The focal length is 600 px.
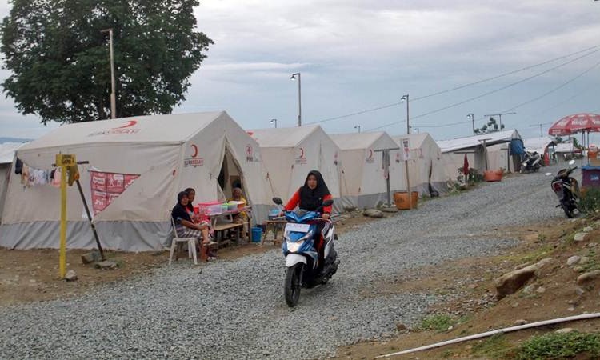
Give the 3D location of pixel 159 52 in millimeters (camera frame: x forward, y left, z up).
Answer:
(25891, 6065, 5512)

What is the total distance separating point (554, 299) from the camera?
4.96 m

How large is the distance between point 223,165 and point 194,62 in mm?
14431

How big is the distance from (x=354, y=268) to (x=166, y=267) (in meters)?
3.63

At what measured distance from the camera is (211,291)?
27.7 feet

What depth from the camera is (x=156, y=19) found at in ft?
85.8

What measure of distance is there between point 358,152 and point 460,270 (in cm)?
1334

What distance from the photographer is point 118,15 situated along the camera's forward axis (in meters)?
25.0

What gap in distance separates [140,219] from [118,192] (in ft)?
2.54

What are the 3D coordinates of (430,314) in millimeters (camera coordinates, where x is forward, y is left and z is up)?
(6348, -1377, -1419)

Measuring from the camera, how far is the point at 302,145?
18.0 meters

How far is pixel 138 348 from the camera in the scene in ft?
19.4

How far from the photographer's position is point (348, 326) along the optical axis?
6223mm

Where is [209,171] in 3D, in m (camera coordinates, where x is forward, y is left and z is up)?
(13.50, 2.05, 0.19)

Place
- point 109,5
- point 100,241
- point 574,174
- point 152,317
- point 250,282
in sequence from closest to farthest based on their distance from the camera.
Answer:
point 152,317 < point 250,282 < point 100,241 < point 109,5 < point 574,174

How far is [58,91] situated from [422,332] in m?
23.0

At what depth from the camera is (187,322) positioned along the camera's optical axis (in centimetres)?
682

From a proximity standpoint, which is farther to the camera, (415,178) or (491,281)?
(415,178)

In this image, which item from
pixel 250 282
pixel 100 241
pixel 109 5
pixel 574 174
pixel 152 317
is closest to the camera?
pixel 152 317

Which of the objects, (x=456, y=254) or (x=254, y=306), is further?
(x=456, y=254)

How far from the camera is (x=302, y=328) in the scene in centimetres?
630

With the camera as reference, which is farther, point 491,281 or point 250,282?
point 250,282

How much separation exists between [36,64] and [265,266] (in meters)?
19.6
